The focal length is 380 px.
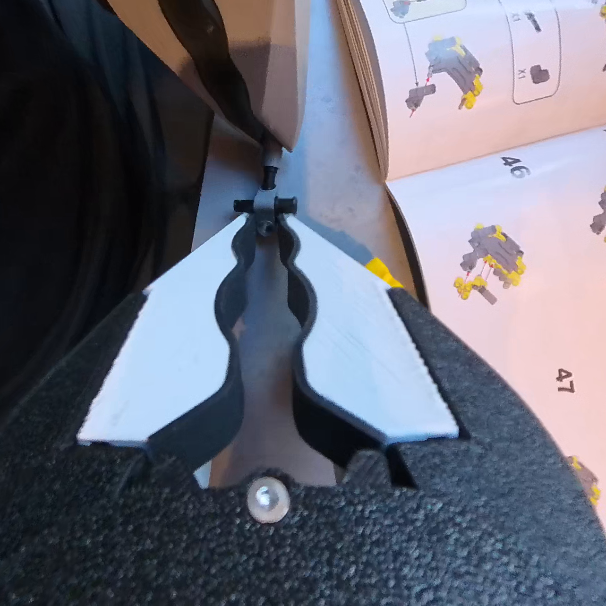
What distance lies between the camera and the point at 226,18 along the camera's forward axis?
0.296 ft

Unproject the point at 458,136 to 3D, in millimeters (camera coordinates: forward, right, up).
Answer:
(148, 60, 67)

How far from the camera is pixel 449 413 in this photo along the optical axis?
0.073 metres

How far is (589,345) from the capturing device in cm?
17.3

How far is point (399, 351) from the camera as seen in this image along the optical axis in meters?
0.084

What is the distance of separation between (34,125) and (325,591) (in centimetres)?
18.4

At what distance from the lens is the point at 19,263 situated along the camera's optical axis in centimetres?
14.2

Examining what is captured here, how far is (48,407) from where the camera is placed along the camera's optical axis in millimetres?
67

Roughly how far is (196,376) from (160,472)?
19 mm

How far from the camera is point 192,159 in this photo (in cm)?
30.5

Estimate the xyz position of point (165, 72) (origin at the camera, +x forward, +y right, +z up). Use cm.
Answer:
(25.6, -10.4, 17.3)

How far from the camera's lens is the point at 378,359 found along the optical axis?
8.1 centimetres

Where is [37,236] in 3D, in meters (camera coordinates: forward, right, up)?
(0.148, -0.112, 0.028)

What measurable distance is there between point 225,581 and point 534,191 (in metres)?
0.164

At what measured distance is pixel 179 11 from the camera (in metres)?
0.098

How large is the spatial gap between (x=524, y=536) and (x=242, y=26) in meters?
0.118
